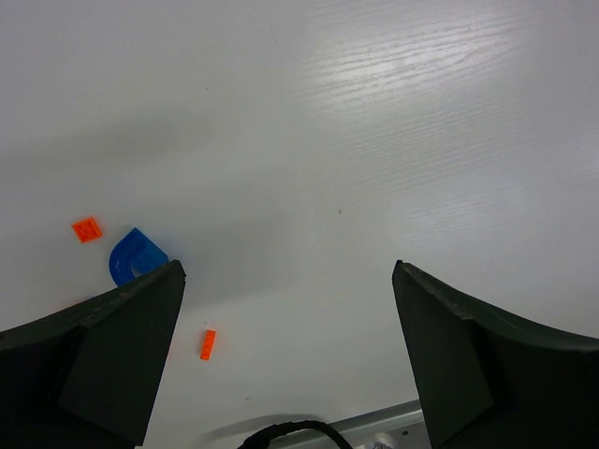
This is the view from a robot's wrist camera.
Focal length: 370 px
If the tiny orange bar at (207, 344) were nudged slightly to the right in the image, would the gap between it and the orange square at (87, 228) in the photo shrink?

No

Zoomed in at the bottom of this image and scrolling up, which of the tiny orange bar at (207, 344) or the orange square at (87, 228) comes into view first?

The tiny orange bar

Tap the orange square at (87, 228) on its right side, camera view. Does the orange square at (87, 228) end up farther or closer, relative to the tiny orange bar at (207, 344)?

Farther

